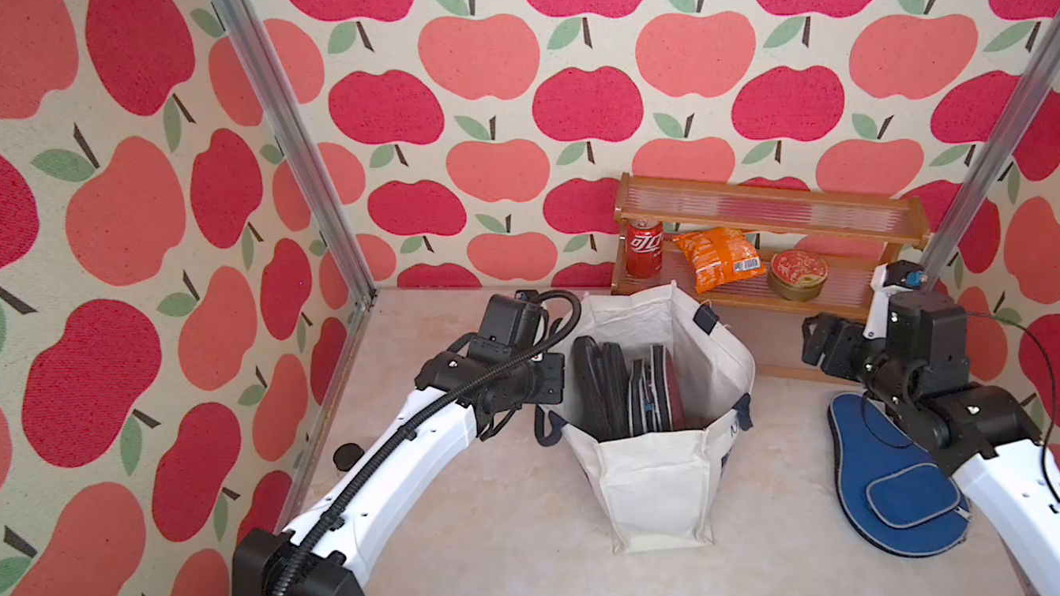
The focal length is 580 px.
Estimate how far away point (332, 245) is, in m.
1.139
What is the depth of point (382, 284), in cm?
127.8
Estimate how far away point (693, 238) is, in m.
1.052
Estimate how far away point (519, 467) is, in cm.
96.7
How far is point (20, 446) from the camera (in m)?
0.539
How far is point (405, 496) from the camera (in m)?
0.492
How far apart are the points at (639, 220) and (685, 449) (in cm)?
41.2
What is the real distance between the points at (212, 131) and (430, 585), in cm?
71.5
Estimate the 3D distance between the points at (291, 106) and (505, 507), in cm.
74.0
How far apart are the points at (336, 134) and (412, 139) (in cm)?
12.7
